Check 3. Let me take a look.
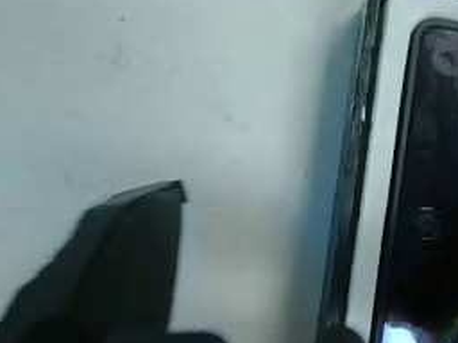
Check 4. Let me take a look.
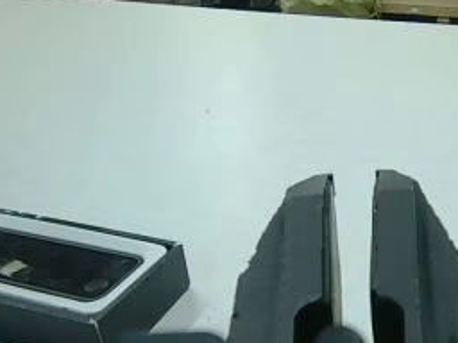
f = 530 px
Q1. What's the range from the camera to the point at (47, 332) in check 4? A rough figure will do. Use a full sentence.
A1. Along the camera's viewing axis, the point at (47, 332) in check 4 is 19cm out.

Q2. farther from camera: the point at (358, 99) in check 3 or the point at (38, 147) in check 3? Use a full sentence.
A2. Comparing how far the point at (358, 99) in check 3 and the point at (38, 147) in check 3 are from the camera, the farther is the point at (38, 147) in check 3.

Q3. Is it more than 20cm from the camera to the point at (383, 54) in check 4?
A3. yes

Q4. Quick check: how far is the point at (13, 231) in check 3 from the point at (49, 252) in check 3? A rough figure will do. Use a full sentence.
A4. The point at (13, 231) in check 3 and the point at (49, 252) in check 3 are 1cm apart.

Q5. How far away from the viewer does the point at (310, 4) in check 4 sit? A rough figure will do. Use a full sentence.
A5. From where the picture was taken, the point at (310, 4) in check 4 is about 248cm away.

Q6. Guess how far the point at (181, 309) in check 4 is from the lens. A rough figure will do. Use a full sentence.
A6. The point at (181, 309) in check 4 sits 21cm from the camera.

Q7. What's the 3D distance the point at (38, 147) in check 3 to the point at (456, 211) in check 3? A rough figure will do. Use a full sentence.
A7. The distance of the point at (38, 147) in check 3 from the point at (456, 211) in check 3 is about 10cm.

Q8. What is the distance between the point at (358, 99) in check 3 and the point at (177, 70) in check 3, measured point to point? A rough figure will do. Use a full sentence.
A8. The straight-line distance between the point at (358, 99) in check 3 and the point at (177, 70) in check 3 is 5cm.

